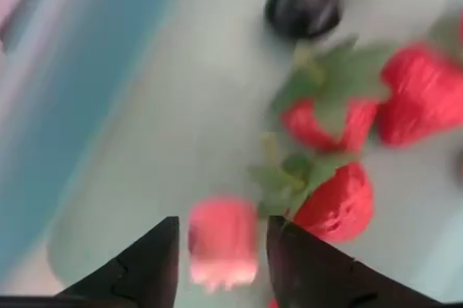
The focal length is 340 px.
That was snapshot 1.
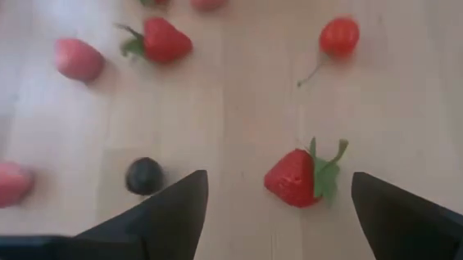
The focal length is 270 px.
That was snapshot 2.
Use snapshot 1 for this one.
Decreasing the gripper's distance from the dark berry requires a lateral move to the right.
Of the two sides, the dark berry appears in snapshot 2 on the left.
